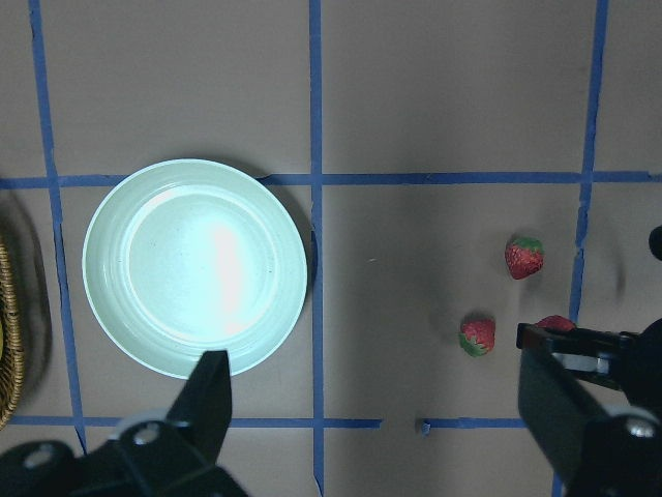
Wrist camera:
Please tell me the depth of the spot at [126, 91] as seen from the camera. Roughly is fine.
42 centimeters
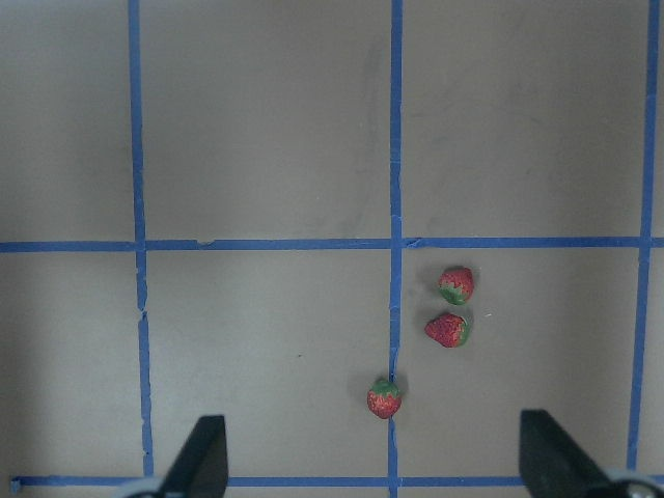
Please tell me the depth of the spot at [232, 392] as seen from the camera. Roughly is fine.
47 centimeters
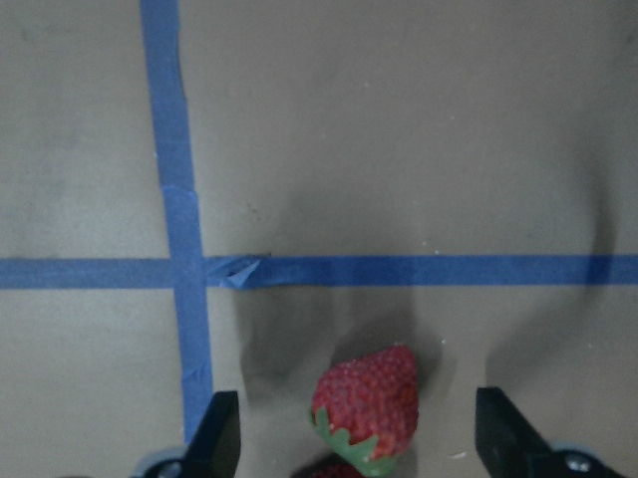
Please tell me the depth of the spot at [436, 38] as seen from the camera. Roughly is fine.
12 centimeters
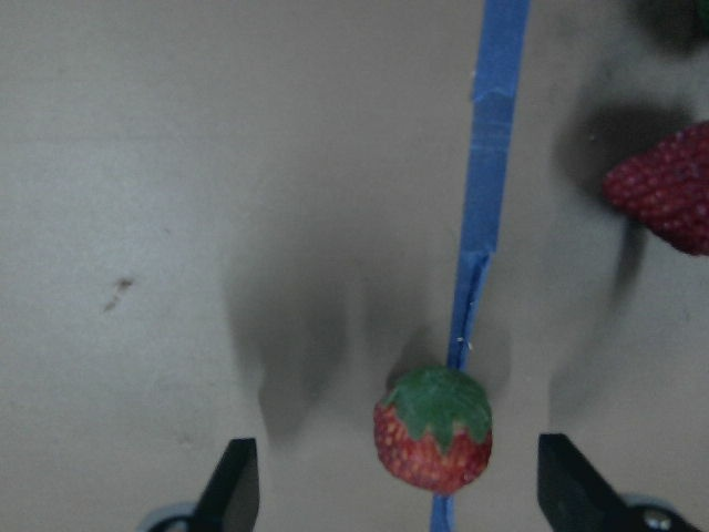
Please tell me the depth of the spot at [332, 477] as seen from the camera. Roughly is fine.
16 centimeters
